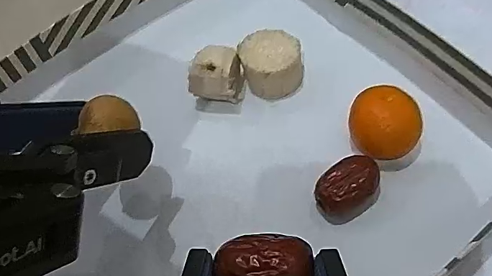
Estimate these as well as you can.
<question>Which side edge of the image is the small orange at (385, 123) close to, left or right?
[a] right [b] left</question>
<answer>a</answer>
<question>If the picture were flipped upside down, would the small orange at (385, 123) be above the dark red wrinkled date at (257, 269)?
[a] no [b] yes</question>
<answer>a</answer>
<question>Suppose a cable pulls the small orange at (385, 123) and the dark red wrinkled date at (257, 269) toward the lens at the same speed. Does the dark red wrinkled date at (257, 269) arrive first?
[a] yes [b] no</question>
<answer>a</answer>
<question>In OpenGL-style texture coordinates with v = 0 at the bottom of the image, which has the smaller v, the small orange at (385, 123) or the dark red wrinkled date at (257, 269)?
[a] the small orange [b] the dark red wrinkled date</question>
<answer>b</answer>
